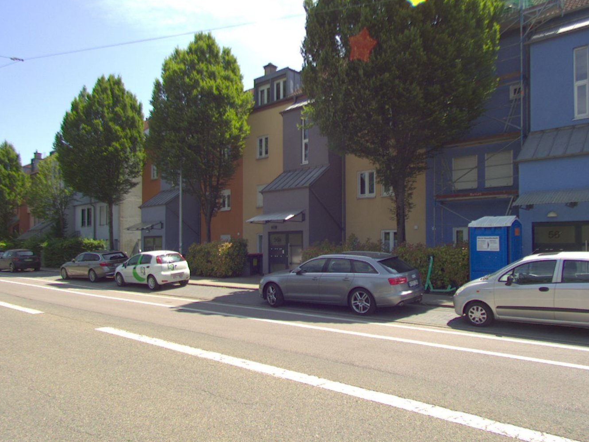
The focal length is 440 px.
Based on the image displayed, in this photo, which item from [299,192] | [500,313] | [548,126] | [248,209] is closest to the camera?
[500,313]

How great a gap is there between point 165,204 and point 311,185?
11.2 m

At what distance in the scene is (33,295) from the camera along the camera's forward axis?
566 inches

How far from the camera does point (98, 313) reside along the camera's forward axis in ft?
32.8

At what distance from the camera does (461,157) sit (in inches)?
692

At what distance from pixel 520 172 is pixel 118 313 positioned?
14132 millimetres

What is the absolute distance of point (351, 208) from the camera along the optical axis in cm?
2078

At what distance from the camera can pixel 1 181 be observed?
1582 inches

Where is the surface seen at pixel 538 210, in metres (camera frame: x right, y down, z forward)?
(7.30, -0.31, 13.42)

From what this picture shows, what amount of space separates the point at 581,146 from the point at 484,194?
348 cm

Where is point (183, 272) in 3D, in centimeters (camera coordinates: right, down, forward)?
(-456, 205, 1795)

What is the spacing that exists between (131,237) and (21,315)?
25.7m

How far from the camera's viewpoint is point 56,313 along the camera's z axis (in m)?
9.75

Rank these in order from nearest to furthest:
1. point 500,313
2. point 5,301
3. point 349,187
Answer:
point 500,313, point 5,301, point 349,187

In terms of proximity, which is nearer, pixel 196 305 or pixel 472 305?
pixel 472 305

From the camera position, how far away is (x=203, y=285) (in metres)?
18.2

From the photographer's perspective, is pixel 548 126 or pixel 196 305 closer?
pixel 196 305

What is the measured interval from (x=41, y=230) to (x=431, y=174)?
33.2 meters

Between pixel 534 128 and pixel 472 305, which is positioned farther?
pixel 534 128

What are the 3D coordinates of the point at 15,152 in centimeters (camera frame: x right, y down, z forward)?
(-2716, -644, 4249)

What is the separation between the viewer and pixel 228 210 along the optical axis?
26746 millimetres

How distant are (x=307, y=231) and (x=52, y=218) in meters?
30.8

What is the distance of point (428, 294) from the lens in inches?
491
